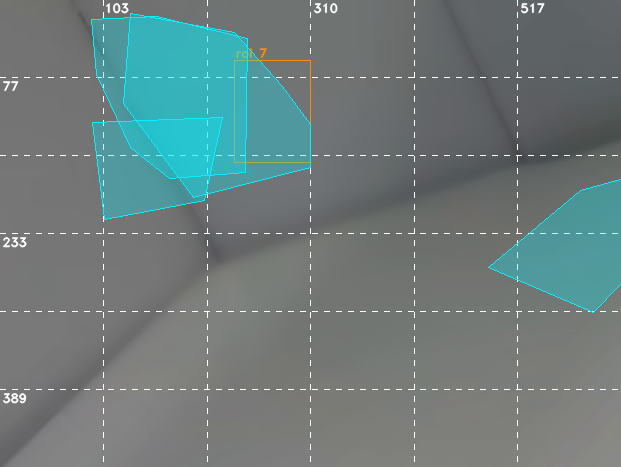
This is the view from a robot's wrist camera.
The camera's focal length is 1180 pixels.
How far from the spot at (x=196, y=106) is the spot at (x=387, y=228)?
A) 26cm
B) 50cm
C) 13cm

A

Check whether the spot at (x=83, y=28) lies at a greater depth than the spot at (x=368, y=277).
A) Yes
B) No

A

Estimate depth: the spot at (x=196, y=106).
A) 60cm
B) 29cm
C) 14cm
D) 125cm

D

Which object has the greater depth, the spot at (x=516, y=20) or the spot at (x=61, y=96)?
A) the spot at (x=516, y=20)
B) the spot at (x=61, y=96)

B

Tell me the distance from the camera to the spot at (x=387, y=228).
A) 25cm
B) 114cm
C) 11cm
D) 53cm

B

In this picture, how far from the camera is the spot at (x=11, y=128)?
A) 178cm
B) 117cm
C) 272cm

B

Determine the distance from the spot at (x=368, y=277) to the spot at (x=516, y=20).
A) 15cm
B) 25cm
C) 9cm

B

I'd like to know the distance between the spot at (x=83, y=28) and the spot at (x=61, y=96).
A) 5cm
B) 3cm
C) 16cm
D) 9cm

D

